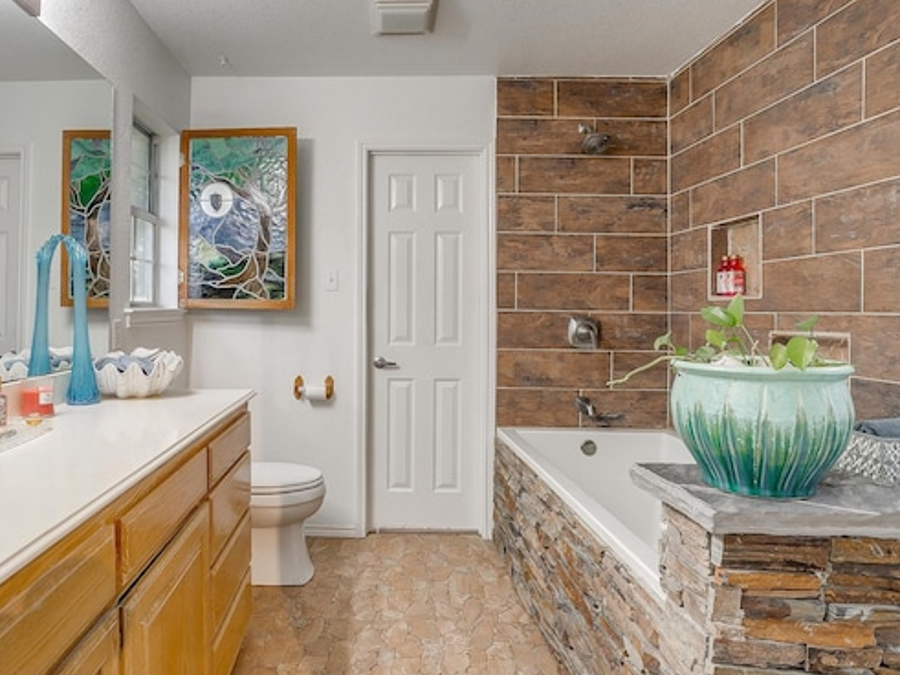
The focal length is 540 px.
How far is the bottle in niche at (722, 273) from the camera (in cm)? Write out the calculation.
Edges: (724, 255), (724, 296)
Real span ~ 17.6 cm
Span in pixels = 296 - 255 = 41 px
Depth = focal length * real span / span in pixels = 540 * 17.6 / 41 = 231.8 cm
